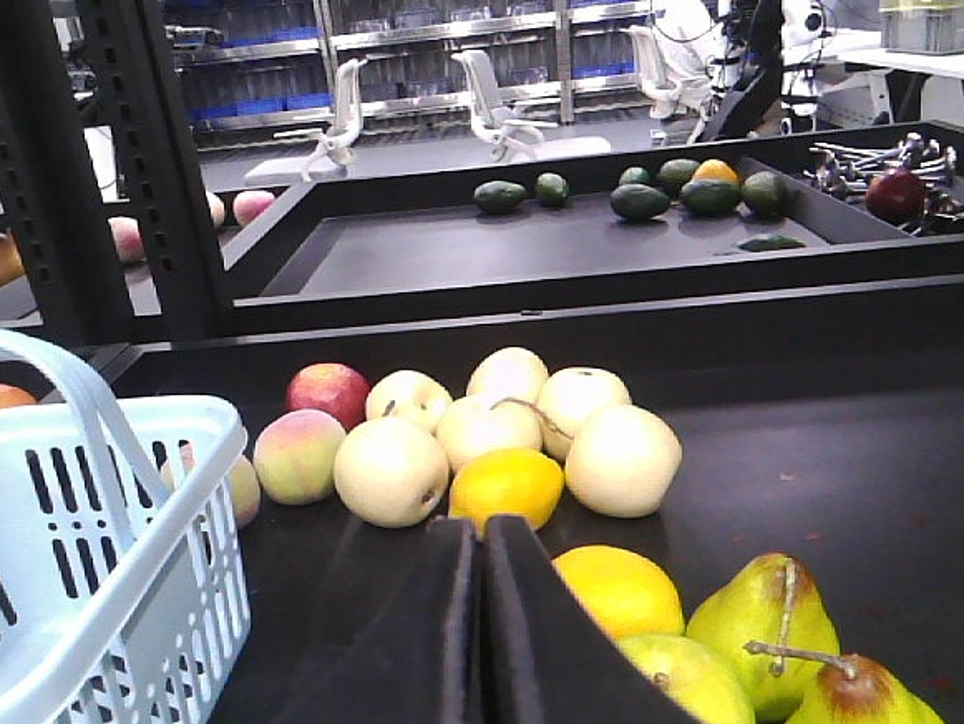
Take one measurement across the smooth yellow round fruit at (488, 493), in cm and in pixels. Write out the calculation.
True size ~ 8.1 cm
Opposite edges: (450, 493), (561, 493)
Size in the image = 561 - 450 = 111 px
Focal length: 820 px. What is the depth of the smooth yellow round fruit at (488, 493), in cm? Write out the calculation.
Depth = focal length * true size / size in the image = 820 * 8.1 / 111 = 59.8 cm
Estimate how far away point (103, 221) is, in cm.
89.9
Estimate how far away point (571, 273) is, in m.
0.92
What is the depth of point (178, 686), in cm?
41.9
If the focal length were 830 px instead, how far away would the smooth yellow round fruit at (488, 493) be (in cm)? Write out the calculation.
Depth = focal length * true size / size in the image = 830 * 8.1 / 111 = 60.6 cm
